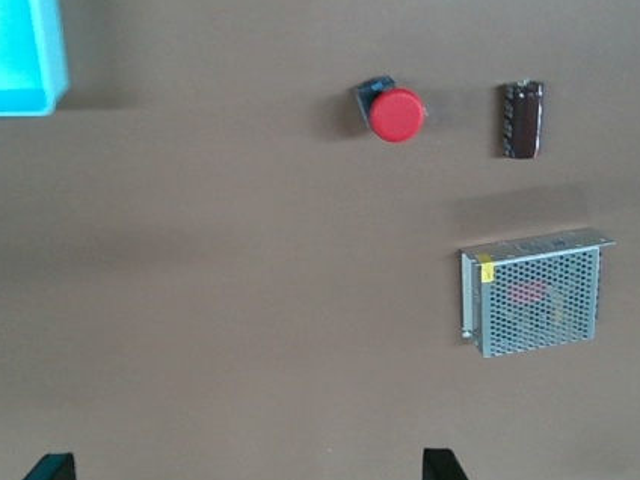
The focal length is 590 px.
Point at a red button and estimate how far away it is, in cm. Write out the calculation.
Position in the image: (397, 112)
Edge pixels: (370, 114), (424, 114)
Apparent span = 424 - 370 = 54 px
Physical span ≈ 3.9 cm
Distance = focal length · physical span / apparent span = 590 · 3.9 / 54 = 42.6 cm
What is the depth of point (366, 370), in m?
0.58
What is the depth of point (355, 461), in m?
0.63
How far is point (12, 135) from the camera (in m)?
0.47
